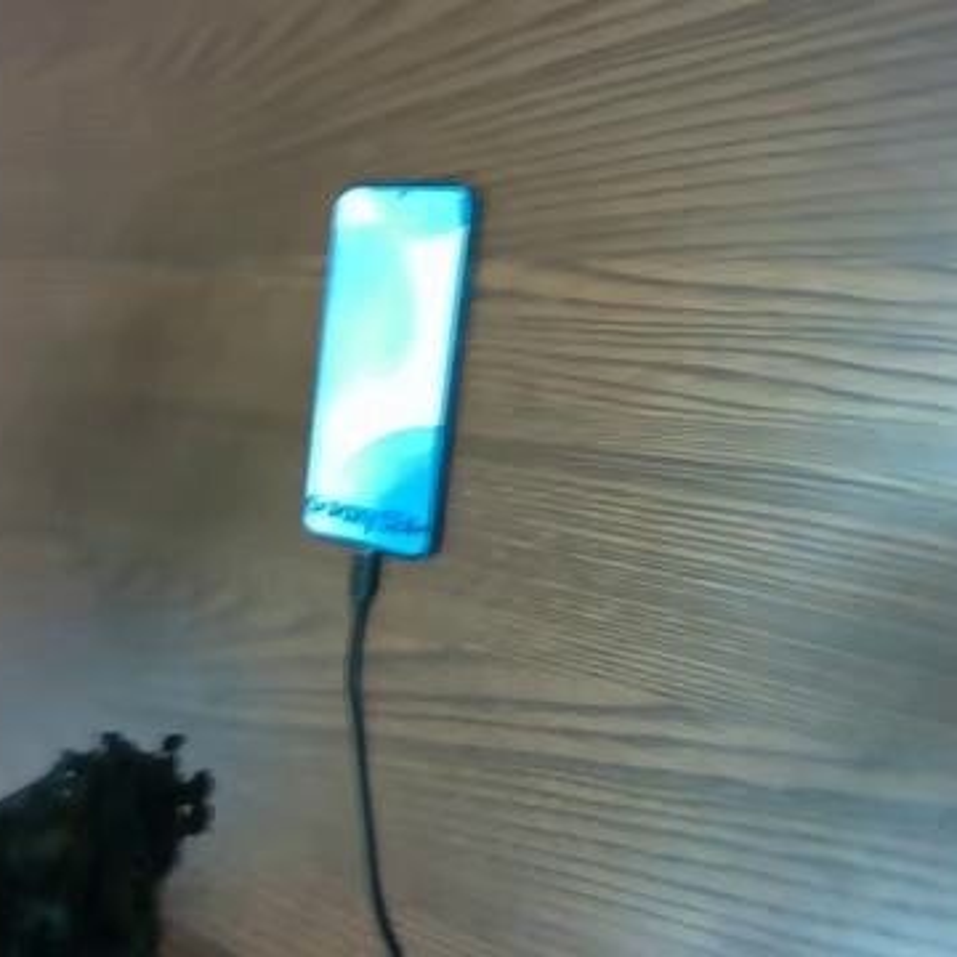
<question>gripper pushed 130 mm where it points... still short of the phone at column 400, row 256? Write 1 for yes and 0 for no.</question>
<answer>1</answer>
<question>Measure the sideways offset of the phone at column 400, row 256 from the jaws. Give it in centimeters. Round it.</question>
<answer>left: 8</answer>
